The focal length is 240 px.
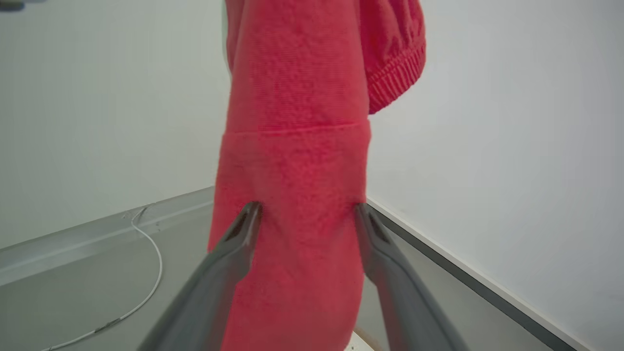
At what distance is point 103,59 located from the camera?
0.418 m

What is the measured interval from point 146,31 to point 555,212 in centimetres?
82.1

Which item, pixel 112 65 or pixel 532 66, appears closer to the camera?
pixel 532 66

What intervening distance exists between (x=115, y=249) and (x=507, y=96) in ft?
2.816

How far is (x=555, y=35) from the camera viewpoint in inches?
13.45

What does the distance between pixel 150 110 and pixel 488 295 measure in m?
0.828

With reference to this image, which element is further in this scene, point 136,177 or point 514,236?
point 136,177

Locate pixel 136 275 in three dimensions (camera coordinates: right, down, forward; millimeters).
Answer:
(-356, 164, 476)

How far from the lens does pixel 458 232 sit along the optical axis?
1.790ft

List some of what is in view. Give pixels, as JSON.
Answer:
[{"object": "ribbed hem", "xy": [395, 83]}]

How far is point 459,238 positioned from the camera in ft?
1.795

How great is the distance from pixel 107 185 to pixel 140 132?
0.450 feet

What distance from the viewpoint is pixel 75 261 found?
0.495m

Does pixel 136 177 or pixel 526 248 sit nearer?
pixel 526 248

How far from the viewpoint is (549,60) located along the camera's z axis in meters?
0.356

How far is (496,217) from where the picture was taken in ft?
1.574

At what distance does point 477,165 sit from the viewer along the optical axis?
48.1 cm

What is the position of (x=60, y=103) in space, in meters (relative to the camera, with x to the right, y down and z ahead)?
(-0.453, -0.165, 0.407)
